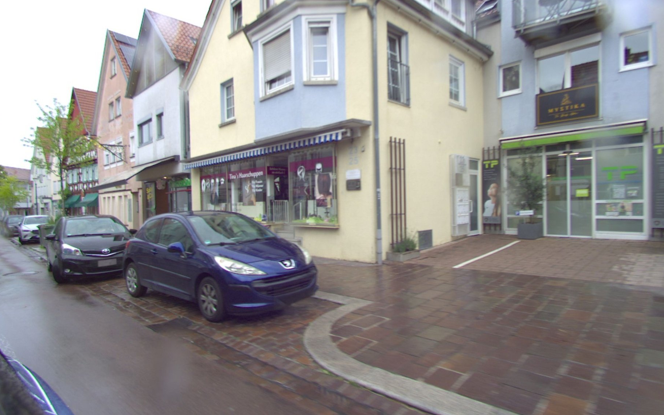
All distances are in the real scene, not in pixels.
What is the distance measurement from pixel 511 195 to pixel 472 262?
15.7 feet

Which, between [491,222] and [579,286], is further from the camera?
[491,222]

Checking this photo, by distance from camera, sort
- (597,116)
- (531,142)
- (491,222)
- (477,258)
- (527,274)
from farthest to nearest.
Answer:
1. (491,222)
2. (531,142)
3. (597,116)
4. (477,258)
5. (527,274)

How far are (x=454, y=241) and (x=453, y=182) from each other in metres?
1.74

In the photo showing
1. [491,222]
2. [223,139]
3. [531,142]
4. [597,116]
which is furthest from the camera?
[223,139]

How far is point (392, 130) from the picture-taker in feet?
29.6

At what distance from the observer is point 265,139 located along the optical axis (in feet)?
32.9

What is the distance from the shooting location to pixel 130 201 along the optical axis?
23.2 meters

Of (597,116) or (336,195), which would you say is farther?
(597,116)

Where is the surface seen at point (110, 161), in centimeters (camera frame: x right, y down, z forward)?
(-1585, -321, 2596)

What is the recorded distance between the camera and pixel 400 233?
29.4ft

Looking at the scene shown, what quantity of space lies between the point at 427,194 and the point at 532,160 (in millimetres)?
3796

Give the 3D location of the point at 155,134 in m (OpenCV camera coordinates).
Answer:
(-8.88, -3.55, 18.24)

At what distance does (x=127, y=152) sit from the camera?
76.1ft

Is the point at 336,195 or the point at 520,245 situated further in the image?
the point at 520,245

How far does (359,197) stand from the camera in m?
8.80

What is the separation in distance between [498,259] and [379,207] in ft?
9.54

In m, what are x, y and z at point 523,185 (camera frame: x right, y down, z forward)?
(5.94, -0.65, 11.31)

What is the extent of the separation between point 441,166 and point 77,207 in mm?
33881

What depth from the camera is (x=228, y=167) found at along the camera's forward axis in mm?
13724

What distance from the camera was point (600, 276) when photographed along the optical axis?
6350 mm

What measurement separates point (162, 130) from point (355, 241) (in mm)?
13483

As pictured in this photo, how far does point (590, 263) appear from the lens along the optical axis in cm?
739
